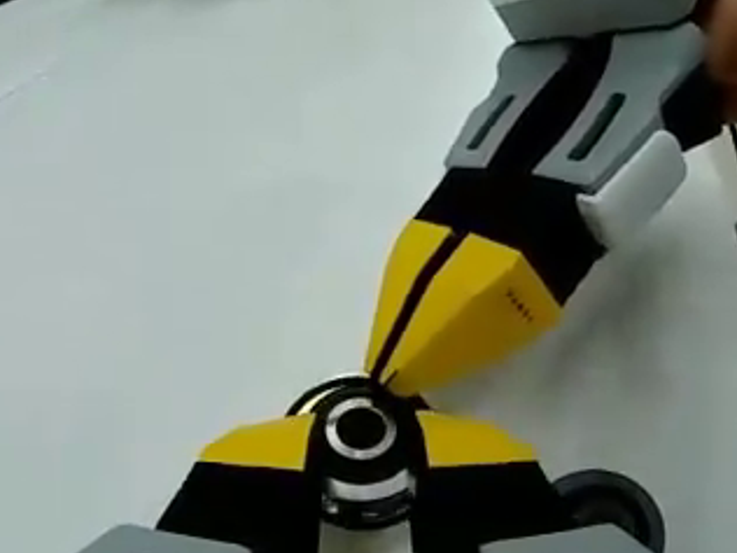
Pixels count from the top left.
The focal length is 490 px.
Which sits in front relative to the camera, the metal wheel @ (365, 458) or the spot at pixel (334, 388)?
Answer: The metal wheel @ (365, 458).
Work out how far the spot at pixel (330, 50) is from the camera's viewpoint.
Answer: 38.3 cm.
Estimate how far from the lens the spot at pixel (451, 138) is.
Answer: 27.8 cm.
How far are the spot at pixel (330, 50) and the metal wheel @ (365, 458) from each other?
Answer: 35.2 cm.
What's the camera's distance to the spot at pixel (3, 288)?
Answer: 18.7 cm.
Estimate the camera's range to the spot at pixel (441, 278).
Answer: 12.9 cm.
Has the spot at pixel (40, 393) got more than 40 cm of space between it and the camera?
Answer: Nope.
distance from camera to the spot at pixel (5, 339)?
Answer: 16.7 cm.
